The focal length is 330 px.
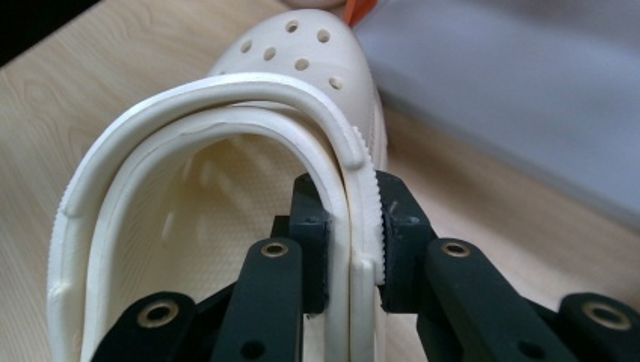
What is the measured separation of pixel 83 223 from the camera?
89 mm

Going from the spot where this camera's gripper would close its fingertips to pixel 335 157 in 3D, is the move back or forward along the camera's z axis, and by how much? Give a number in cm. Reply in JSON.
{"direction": "back", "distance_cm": 2.5}

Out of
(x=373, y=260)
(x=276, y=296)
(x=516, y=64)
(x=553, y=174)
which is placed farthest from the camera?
(x=516, y=64)

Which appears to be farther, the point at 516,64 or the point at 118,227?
the point at 516,64

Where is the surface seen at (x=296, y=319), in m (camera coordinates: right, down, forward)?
(-0.004, 0.023, 0.054)

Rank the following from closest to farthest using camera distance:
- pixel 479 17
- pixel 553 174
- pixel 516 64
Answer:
pixel 553 174 → pixel 516 64 → pixel 479 17

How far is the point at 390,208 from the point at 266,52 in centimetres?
9.8

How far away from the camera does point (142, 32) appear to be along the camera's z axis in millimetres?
311

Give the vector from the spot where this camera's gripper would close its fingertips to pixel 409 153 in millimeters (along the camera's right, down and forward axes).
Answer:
(46, -23, 87)

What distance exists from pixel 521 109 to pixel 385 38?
105 millimetres

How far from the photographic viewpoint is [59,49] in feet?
1.054

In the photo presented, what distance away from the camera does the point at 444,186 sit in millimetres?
186

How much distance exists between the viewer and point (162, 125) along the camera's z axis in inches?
3.52

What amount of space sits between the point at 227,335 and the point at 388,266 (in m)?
0.042

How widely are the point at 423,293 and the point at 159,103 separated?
0.081 metres

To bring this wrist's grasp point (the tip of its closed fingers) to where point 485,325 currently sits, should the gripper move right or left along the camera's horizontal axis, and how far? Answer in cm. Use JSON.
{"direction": "right", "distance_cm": 1.7}

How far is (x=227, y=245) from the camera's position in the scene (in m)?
0.164

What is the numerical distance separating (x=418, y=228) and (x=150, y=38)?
1.064 ft

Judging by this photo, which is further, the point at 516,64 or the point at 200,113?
the point at 516,64

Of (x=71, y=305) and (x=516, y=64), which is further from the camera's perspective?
(x=516, y=64)

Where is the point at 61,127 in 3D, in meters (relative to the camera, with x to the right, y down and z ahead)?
(-0.211, -0.044, 0.266)

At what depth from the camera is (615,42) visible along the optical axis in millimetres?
202

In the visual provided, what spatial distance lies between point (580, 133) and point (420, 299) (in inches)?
6.42

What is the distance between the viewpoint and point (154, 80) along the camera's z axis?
0.274 metres

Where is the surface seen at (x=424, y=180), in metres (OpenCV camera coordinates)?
(0.061, 0.000, 0.189)

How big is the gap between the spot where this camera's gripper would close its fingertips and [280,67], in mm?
61

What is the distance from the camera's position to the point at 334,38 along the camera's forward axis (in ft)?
0.470
